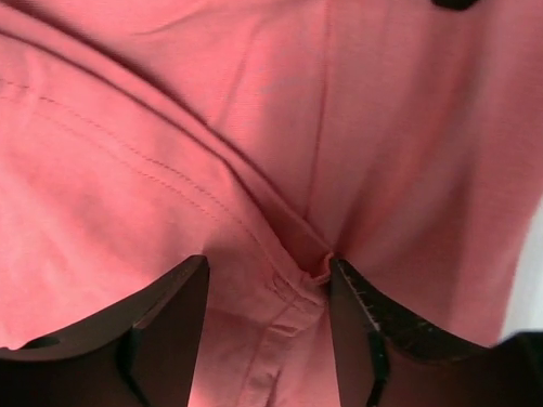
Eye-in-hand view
Input: Assess if the spot at pixel (273,390) is at a larger distance from the camera than the spot at pixel (246,49).
Output: yes
Input: Is the spot at pixel (22,218) less than 12 cm out from the lens?
Output: no
Input: Distance of the spot at pixel (57,94) from the lens? No need to be exact.
Output: ~14 cm
Input: What is the true 3D distance from the spot at pixel (400,80) to the spot at pixel (246,49)? No need to be exact.
Output: ~5 cm
Input: How long would a straight line from the spot at pixel (498,206) to the spot at pixel (57,94) be? No need to be exact.
Output: ~15 cm
Input: Distance of the spot at pixel (400,80) from the lens? No need to be exact.
Output: ~13 cm
